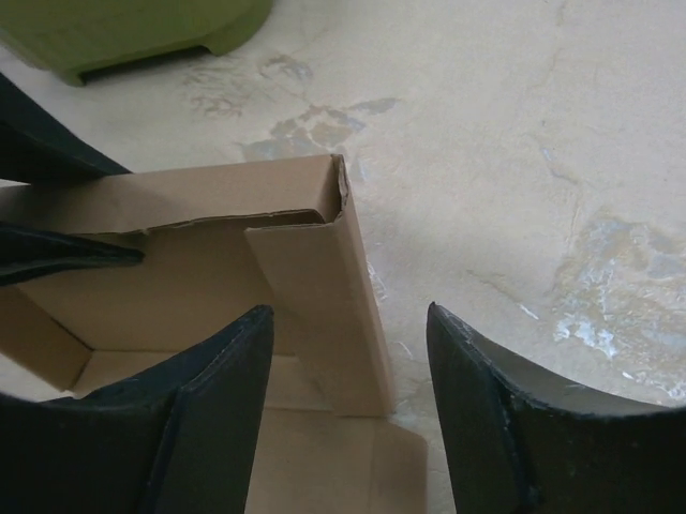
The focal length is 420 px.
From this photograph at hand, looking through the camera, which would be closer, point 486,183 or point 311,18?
point 486,183

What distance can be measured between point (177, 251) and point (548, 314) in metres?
0.18

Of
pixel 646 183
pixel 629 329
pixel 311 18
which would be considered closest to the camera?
pixel 629 329

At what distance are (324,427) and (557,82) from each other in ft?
0.84

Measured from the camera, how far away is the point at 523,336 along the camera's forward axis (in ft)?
0.72

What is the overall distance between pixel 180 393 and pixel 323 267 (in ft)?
0.23

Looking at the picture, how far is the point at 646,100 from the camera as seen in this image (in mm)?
251

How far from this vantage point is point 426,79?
0.963ft

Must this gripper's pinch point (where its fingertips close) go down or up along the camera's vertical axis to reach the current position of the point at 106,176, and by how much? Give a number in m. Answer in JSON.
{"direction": "up", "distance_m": 0.051}

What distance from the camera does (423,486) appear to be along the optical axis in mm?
204

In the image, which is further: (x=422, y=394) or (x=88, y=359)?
(x=88, y=359)

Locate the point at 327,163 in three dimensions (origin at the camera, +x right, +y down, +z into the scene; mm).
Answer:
(-8, -32, 134)

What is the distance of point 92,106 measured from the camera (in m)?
0.36

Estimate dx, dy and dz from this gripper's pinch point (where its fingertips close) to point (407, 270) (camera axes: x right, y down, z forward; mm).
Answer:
(34, -14, 97)

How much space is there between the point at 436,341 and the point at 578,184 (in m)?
0.17

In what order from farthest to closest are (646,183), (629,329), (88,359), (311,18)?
(311,18)
(88,359)
(646,183)
(629,329)

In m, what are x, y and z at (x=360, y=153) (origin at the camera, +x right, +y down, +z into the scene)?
(0.006, -0.074, 0.283)

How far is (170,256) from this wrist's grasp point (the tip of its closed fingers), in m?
0.08

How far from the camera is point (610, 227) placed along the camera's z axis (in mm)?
229

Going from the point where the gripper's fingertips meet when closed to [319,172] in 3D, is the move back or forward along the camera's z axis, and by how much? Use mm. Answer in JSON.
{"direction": "back", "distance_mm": 18}

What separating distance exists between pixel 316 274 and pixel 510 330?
0.428ft

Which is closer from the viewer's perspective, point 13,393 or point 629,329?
point 629,329

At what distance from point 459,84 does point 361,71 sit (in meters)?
0.07

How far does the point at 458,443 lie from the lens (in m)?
0.11

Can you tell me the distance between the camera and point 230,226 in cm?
15.2

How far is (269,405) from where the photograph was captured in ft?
0.77

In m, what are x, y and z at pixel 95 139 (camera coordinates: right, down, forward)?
(-0.213, -0.103, 0.348)
